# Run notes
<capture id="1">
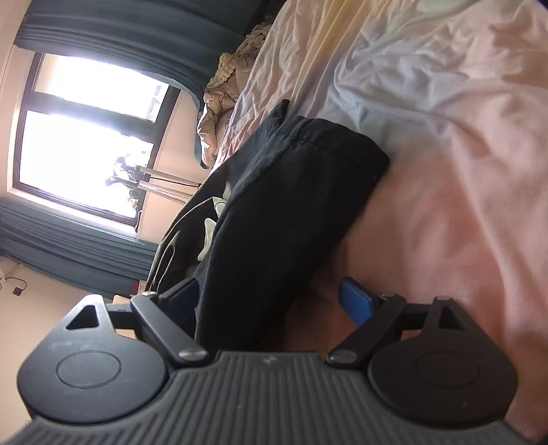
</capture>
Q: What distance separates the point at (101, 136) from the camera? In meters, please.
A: Estimated at 1.64 m.
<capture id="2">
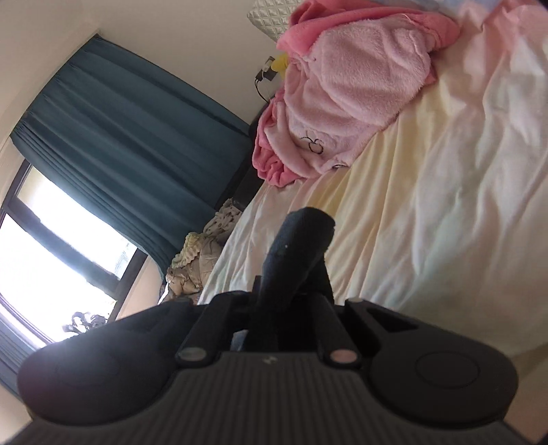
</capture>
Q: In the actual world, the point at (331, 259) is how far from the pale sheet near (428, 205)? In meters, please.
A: My estimate is 0.14 m.
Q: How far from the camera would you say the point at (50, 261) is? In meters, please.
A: I'd estimate 1.45 m.
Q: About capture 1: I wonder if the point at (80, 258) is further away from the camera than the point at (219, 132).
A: Yes
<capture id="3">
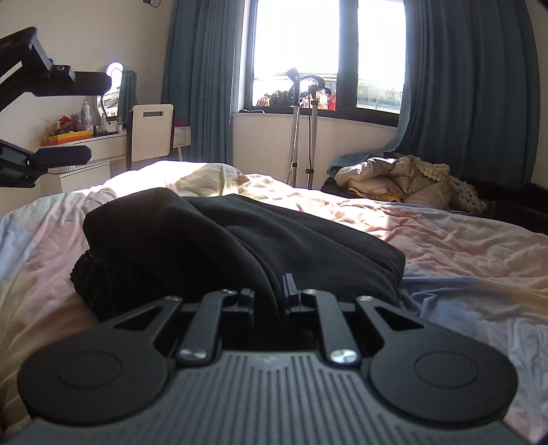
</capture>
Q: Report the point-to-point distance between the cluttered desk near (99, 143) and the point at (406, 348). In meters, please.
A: About 1.54 m apart.
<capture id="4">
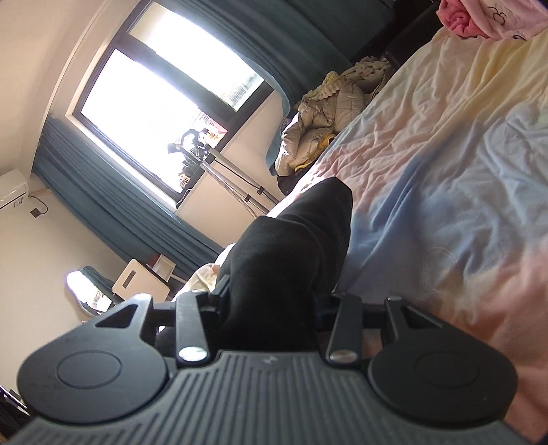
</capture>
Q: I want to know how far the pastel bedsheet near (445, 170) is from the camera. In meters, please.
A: Maybe 0.28 m.
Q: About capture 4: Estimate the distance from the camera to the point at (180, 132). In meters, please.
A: Maybe 1.91 m.
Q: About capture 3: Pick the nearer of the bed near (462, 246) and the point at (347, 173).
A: The bed near (462, 246) is in front.
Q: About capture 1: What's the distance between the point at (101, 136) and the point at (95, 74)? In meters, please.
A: roughly 0.52 m
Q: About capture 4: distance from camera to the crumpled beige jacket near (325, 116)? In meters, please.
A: 1.18 m, roughly.
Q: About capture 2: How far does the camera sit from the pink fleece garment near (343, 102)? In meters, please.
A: The camera is 0.34 m from the pink fleece garment near (343, 102).
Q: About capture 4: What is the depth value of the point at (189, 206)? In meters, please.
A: I'd estimate 1.96 m.
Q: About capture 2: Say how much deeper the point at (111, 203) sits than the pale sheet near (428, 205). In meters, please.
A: Roughly 1.26 m farther from the camera.
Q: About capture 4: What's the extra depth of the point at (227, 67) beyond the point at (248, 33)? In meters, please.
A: About 0.31 m further away.
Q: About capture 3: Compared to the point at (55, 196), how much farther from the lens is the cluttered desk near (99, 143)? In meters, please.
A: It's 0.70 m farther away.
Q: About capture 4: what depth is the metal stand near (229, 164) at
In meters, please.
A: The depth is 1.45 m.
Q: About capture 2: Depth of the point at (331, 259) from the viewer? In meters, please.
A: The depth is 0.30 m.
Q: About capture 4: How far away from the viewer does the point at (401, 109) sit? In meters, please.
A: 0.47 m.
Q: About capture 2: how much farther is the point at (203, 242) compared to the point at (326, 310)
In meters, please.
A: Around 1.18 m, I think.
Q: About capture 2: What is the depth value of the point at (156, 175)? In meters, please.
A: It's roughly 1.58 m from the lens.
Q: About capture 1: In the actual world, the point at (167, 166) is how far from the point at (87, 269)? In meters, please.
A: Just about 1.20 m.
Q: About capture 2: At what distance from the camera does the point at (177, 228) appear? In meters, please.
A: Maybe 1.62 m.
